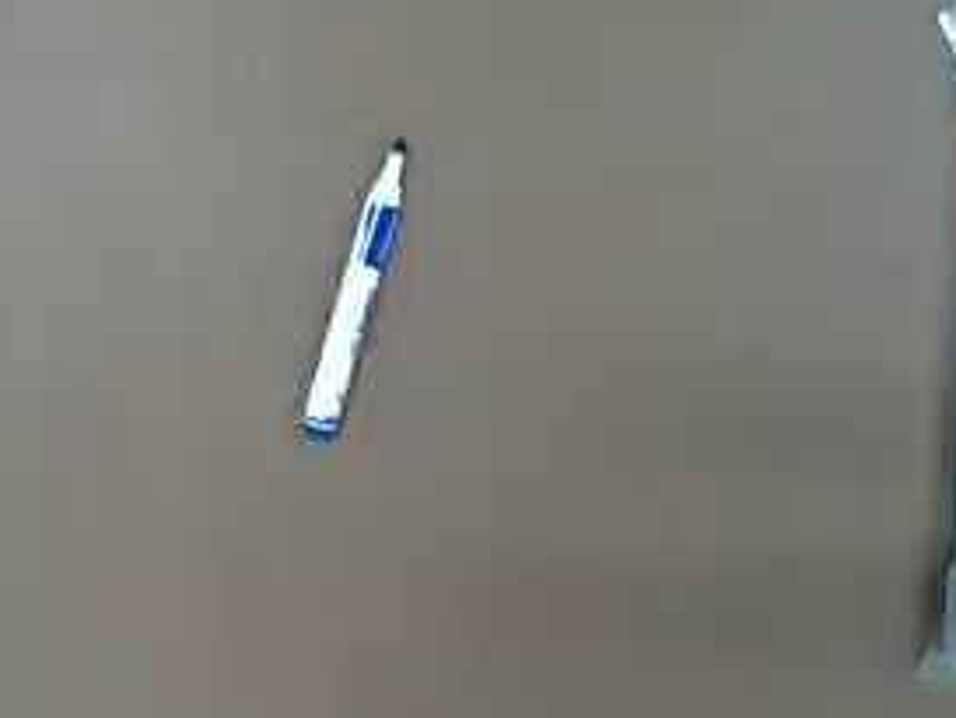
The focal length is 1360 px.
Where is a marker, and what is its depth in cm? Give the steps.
Location: (379, 211)
Edges: (315, 439), (401, 143)
Apparent size = √((401 - 315)² + (439 - 143)²) = 308 px
Physical size ≈ 13.7 cm
Depth = focal length × physical size / apparent size = 1360 × 13.7 / 308 = 60.5 cm
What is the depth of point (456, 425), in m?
0.62
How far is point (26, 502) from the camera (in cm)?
62.7
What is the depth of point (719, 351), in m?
0.61
